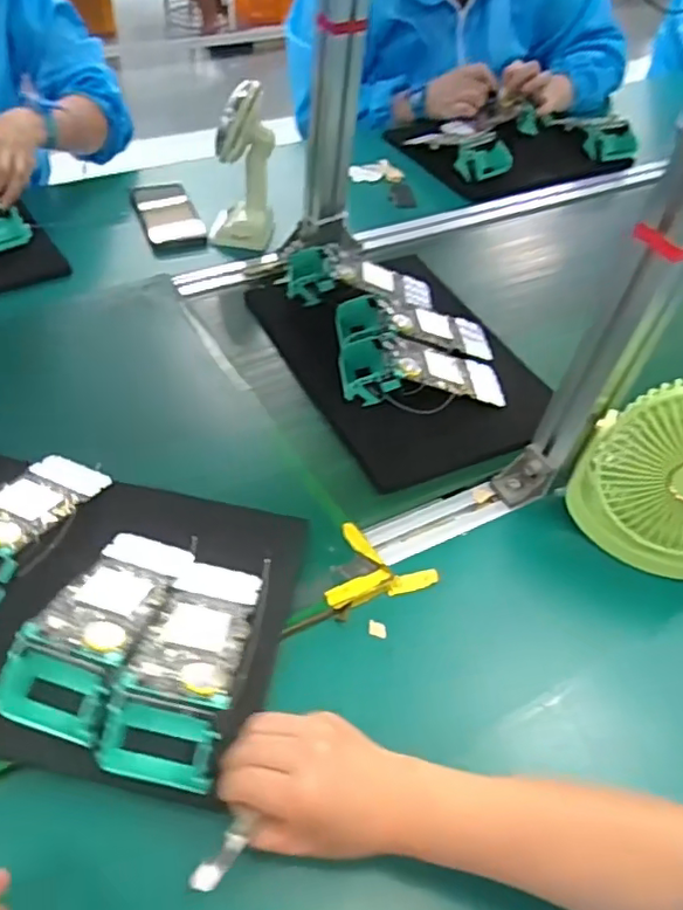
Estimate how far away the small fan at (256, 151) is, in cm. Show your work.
Endpoints: (251, 80), (240, 252)
Physical size ≈ 21.7 cm
Size in the image = sqrt((251 - 240)^2 + (252 - 80)^2) = 172 px
Focal length ≈ 660 px
Distance from the camera = focal length * physical size / size in the image = 660 * 21.7 / 172 = 83.3 cm
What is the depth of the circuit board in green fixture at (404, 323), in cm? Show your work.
Endpoints: (335, 316), (486, 335)
Physical size ≈ 17.4 cm
Size in the image = sqrt((486 - 335)^2 + (335 - 316)^2) = 152 px
Distance from the camera = focal length * physical size / size in the image = 660 * 17.4 / 152 = 75.6 cm
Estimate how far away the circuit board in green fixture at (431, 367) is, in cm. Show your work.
Endpoints: (338, 368), (494, 370)
Physical size ≈ 16.6 cm
Size in the image = sqrt((494 - 338)^2 + (370 - 368)^2) = 156 px
Distance from the camera = focal length * physical size / size in the image = 660 * 16.6 / 156 = 70.2 cm
